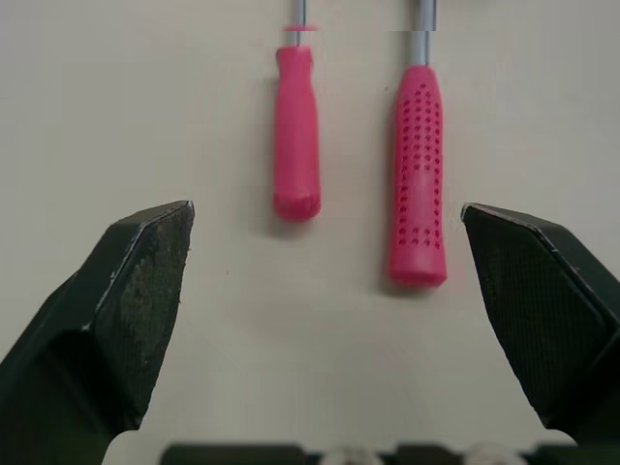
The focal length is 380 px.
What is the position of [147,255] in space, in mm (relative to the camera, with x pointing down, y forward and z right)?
(4, 69, -30)

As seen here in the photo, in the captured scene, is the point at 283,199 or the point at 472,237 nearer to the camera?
the point at 472,237

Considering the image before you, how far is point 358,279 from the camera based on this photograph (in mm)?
154

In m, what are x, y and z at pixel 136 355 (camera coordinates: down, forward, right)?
(0.021, 0.064, -0.030)

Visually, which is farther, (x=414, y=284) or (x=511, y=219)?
(x=414, y=284)

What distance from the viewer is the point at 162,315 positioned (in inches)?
2.96

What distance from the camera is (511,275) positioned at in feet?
0.249

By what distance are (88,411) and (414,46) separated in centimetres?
20.4

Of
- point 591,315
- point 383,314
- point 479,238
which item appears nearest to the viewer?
point 591,315

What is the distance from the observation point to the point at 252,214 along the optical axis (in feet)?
0.552

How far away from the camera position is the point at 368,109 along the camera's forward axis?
0.604ft

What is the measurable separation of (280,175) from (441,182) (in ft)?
0.222

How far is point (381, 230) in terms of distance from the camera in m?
0.161

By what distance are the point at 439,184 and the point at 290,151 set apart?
0.064 metres

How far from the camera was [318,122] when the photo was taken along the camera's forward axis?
0.597ft

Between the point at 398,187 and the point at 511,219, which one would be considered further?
the point at 398,187

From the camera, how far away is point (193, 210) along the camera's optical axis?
0.100m

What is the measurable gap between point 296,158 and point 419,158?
0.171ft

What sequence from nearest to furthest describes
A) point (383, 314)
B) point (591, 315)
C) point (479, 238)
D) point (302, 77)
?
point (591, 315), point (479, 238), point (383, 314), point (302, 77)

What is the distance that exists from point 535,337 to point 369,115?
13.7 centimetres

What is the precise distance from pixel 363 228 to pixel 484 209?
77mm

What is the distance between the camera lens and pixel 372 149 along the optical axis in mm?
176

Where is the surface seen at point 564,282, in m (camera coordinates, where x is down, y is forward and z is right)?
(0.008, 0.062, 0.042)
